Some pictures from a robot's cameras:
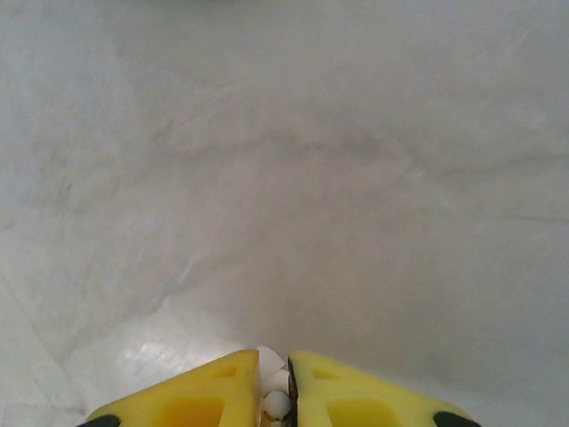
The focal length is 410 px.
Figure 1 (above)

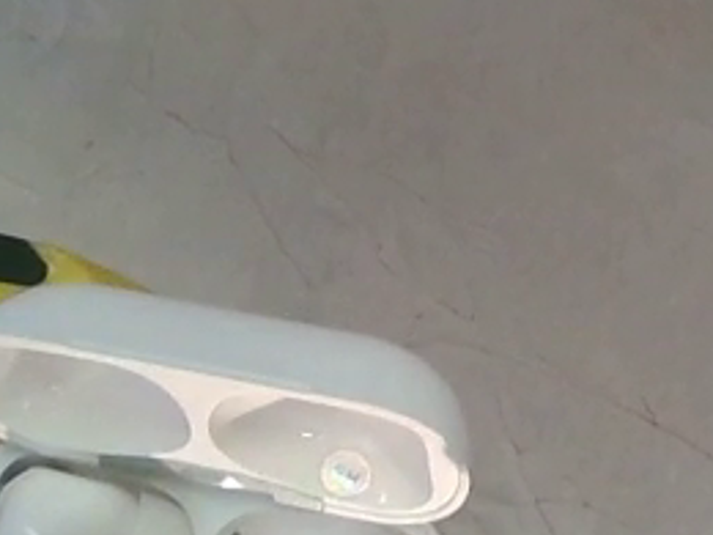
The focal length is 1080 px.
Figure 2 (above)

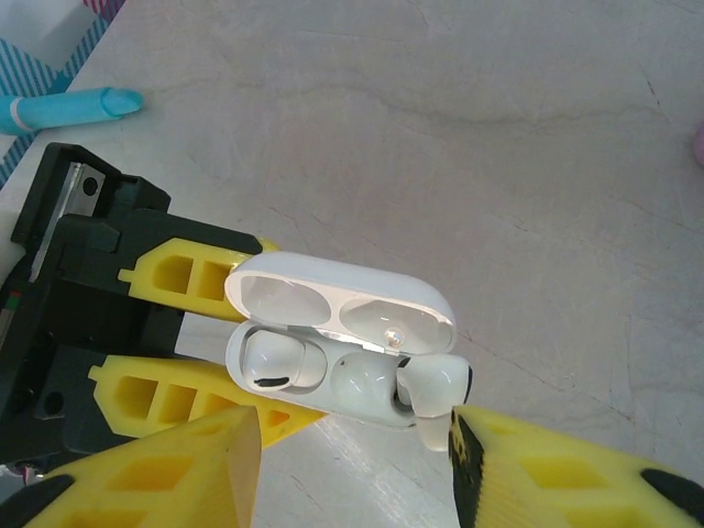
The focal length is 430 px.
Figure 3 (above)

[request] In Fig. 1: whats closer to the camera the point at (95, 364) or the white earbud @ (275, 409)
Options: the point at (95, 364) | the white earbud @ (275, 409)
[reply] the white earbud @ (275, 409)
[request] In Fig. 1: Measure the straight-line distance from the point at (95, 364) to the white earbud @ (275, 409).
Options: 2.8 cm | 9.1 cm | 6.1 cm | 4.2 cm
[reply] 6.1 cm
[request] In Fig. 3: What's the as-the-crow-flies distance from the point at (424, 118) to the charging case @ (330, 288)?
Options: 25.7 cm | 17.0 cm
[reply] 25.7 cm
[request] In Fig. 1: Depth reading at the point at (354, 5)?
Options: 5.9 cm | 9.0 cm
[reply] 9.0 cm
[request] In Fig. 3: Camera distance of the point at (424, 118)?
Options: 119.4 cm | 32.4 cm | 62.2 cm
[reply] 32.4 cm
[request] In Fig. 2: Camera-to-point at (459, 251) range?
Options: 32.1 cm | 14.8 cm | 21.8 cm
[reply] 32.1 cm
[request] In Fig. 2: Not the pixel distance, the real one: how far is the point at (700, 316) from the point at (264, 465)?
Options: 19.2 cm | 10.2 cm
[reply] 19.2 cm
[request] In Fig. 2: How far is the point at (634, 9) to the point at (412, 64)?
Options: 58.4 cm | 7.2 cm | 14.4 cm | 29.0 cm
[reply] 7.2 cm
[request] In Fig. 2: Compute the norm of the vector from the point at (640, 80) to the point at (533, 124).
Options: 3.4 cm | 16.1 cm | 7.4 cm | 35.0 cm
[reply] 3.4 cm
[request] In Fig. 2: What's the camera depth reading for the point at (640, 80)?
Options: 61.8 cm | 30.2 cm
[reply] 30.2 cm
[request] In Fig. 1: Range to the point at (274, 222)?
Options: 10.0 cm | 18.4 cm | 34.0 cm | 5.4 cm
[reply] 10.0 cm
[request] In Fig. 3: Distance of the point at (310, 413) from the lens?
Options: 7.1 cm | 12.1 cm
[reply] 12.1 cm
